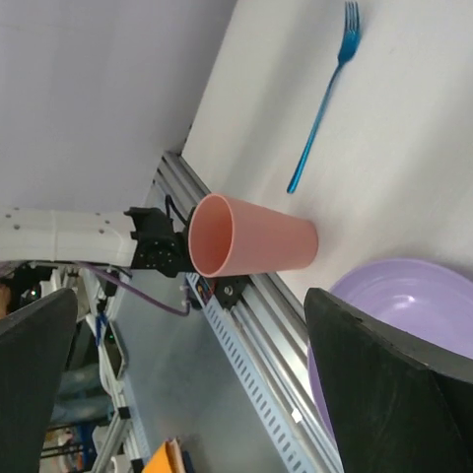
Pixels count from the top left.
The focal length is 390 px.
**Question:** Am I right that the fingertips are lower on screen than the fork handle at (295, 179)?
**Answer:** Yes.

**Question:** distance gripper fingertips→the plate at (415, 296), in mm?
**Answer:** About 270 mm.

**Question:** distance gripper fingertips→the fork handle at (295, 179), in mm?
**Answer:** About 363 mm.

